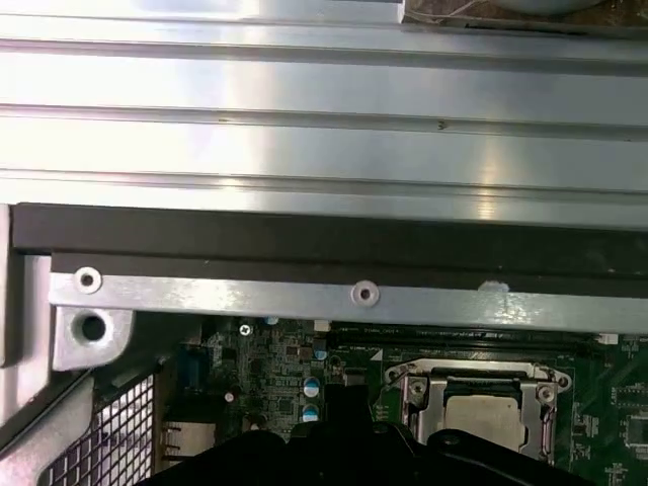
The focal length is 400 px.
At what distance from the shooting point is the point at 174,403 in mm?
203

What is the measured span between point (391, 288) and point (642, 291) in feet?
0.148

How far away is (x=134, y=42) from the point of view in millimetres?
244

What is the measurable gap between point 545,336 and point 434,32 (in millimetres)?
189

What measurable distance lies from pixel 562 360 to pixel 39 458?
0.236 meters

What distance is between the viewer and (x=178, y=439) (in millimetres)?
191

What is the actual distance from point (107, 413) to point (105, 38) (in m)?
0.219

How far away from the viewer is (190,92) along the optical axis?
0.803 ft

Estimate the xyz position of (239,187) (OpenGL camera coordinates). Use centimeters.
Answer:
(-5.0, 3.7, -24.7)

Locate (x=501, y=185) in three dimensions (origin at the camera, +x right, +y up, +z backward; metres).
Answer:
(0.111, 0.038, -0.247)

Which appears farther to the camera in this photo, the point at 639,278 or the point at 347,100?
the point at 347,100

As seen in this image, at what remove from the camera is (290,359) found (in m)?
0.220

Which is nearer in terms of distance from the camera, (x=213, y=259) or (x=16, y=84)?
(x=213, y=259)

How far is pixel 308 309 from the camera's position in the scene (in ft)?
0.235

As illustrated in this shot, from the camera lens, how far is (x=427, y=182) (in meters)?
0.247

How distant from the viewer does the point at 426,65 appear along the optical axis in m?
0.245
